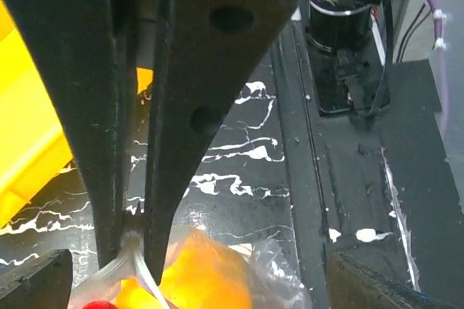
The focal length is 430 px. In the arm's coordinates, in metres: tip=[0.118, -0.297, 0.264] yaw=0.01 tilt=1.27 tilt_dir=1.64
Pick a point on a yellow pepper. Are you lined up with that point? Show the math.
Yellow pepper: at (204, 286)
Going straight down, the gripper lands at: (229, 304)
Gap right in the picture ~ -0.013 m
Gap up in the picture ~ 0.009 m
Picture right, in the arm's axes = (cos(yaw), sin(yaw)) = (cos(0.01), sin(0.01)) = (1.000, 0.010)
Picture up, in the arm's axes = (-sin(yaw), cos(yaw)) = (-0.010, 1.000)
Move = gap right * picture right + gap up * picture up = -0.013 * (1.000, 0.010) + 0.009 * (-0.010, 1.000) = (-0.013, 0.009) m
Target = tip + move = (0.118, -0.297) + (-0.013, 0.009) = (0.105, -0.288) m
Length of the move = sqrt((-0.013)**2 + 0.009**2) = 0.016 m
Lined up (within 0.02 m)? 0.016 < 0.02, so yes
